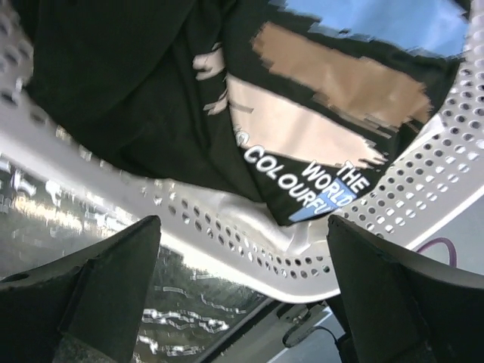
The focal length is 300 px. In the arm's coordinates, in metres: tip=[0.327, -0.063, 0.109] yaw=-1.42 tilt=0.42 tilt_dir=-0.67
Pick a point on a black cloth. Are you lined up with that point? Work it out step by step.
Black cloth: pixel (115, 79)
Spot straight below the gripper: (217, 173)
Gap right in the image ≈ -0.046 m
Gap up in the image ≈ 0.067 m
Image right, in the arm's axes = (cos(yaw), sin(yaw)) = (cos(-1.42), sin(-1.42)) = (0.150, -0.989)
Image up, in the arm's axes = (-sin(yaw), cos(yaw)) = (0.989, 0.150)
Move = gap right * image right + gap up * image up = -0.046 * (0.150, -0.989) + 0.067 * (0.989, 0.150) = (0.059, 0.056) m
Target = tip + move = (0.327, -0.063) + (0.059, 0.056) = (0.386, -0.007) m
Length of the move = sqrt(0.059^2 + 0.056^2) = 0.081 m
Lined up (within 0.02 m)? 0.081 >= 0.02, so no
